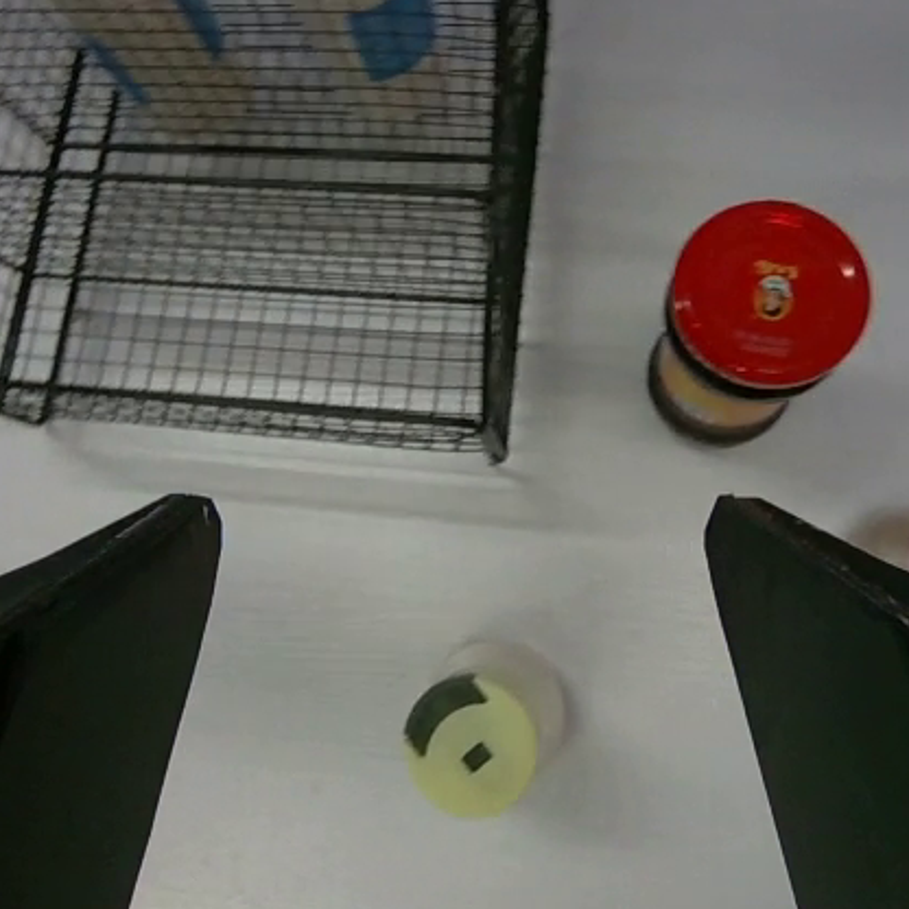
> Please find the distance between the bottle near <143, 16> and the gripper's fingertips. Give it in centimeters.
~29.8 cm.
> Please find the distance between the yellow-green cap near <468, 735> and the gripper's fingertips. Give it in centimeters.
~17.5 cm.
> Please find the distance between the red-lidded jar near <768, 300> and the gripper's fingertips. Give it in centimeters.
~18.1 cm.
